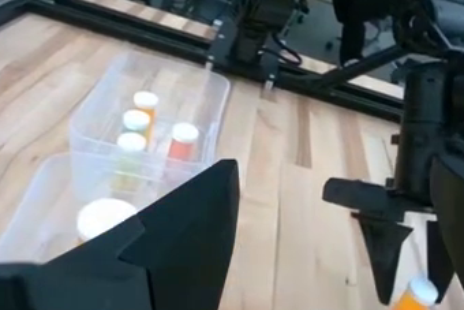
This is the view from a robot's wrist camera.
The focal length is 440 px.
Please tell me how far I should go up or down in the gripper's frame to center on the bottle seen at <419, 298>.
24.6 centimetres down
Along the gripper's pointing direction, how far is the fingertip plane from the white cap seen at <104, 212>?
19.0 centimetres
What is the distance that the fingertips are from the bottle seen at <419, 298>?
34.1 centimetres
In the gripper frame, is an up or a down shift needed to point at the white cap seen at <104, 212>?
down
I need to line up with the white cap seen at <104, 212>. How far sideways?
15.5 centimetres left
